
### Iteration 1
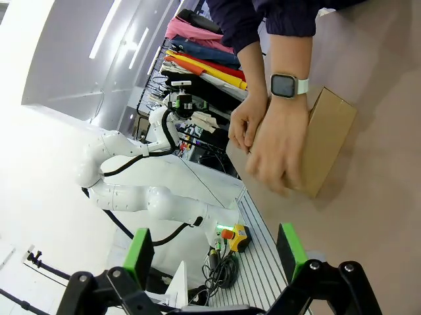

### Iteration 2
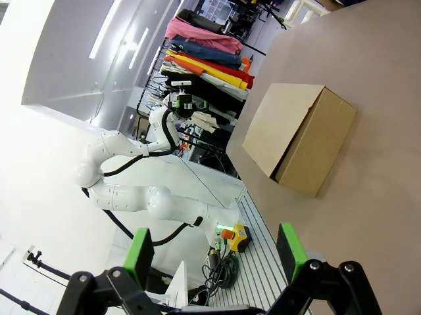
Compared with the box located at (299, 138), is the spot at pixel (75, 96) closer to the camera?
no
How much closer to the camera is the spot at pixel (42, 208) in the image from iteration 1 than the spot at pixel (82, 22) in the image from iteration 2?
0.9ft
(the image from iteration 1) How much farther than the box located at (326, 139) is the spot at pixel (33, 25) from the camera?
3.6ft
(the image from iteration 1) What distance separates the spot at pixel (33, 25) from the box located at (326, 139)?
8.0ft
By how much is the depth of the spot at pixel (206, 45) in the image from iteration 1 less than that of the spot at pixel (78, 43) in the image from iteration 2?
1.4ft
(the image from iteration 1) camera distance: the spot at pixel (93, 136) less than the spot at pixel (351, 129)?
no
